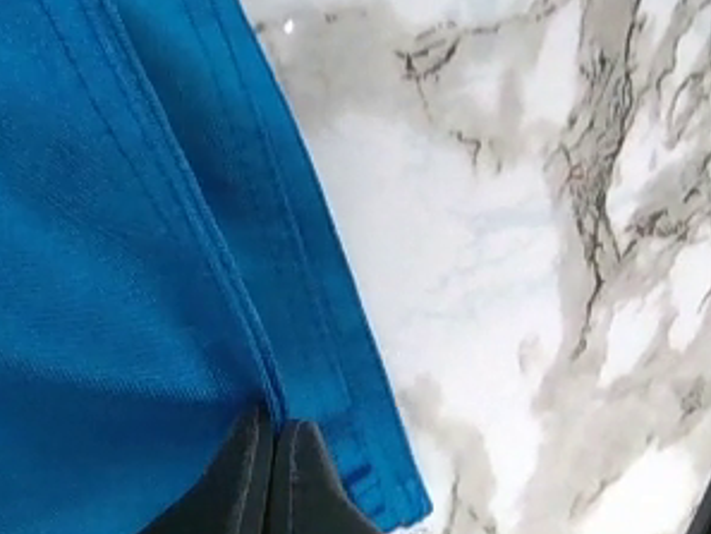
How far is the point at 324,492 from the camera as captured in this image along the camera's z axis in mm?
105

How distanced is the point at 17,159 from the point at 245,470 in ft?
0.18

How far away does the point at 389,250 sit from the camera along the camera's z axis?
0.626ft

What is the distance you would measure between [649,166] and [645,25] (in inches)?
1.21

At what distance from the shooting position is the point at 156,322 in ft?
0.47

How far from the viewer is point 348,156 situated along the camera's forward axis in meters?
0.18

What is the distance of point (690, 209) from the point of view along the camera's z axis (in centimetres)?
22.0

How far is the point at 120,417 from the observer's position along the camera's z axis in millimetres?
147

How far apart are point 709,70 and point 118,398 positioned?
0.15m

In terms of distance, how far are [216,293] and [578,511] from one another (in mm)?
134

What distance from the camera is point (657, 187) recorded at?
8.44 inches

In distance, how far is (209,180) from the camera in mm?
142

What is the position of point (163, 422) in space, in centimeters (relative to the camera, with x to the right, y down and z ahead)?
(-3.1, 2.5, 14.8)

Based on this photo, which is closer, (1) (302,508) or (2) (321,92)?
(1) (302,508)

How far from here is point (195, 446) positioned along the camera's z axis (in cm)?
15.1

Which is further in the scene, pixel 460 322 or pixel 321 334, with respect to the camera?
pixel 460 322

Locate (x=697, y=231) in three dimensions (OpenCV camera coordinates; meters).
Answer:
(0.080, -0.008, 0.223)

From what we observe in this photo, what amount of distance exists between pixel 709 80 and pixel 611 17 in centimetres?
3.1

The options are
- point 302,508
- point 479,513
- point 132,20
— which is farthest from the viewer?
point 479,513

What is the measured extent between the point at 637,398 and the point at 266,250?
12.2 cm

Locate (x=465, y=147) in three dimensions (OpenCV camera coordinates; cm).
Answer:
(2.2, -2.4, 19.1)

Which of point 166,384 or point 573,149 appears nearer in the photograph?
point 166,384

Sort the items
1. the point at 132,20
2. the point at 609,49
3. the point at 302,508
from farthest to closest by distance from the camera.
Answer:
the point at 609,49, the point at 132,20, the point at 302,508
